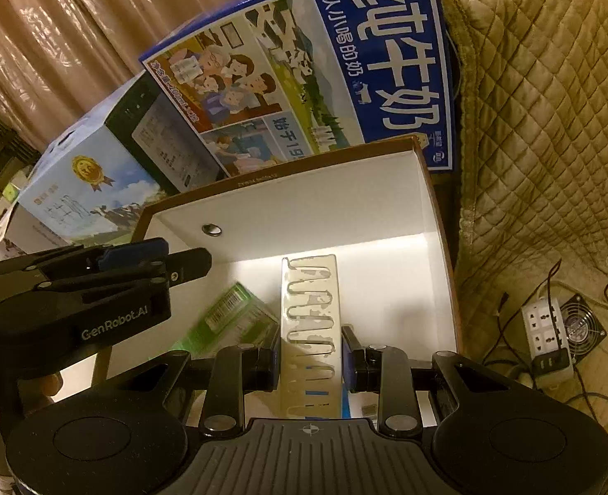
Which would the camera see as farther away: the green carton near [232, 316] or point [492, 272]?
Point [492, 272].

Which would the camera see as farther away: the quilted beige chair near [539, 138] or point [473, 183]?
Point [473, 183].

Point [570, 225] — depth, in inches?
15.5 in.

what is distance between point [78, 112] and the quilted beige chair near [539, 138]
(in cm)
172.9 cm.

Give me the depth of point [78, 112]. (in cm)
113.1 cm.

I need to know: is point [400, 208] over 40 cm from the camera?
No.

